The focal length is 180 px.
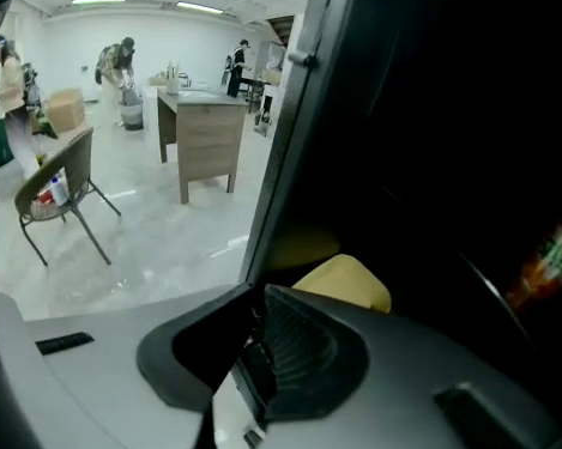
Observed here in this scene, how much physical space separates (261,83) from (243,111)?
3.405 metres

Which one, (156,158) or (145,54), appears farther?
(145,54)

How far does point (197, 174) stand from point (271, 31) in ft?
18.082

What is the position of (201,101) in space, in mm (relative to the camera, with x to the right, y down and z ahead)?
(-451, -716, 846)

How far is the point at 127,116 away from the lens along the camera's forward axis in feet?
5.909

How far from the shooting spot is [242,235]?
1.208 m

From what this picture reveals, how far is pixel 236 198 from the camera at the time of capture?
1.462 m

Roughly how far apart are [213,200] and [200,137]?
0.535 m

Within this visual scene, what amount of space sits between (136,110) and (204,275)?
268.1 centimetres

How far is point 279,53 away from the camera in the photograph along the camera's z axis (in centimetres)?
332.2

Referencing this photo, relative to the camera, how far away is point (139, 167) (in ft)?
4.666

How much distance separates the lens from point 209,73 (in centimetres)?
378.2

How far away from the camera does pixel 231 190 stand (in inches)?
57.35

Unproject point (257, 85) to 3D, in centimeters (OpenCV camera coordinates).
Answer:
(-48.5, -319.8, 344.4)

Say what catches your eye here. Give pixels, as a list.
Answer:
- mini fridge (447, 123)

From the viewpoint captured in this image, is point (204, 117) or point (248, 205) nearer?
point (204, 117)

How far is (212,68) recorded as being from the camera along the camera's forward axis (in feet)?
12.252
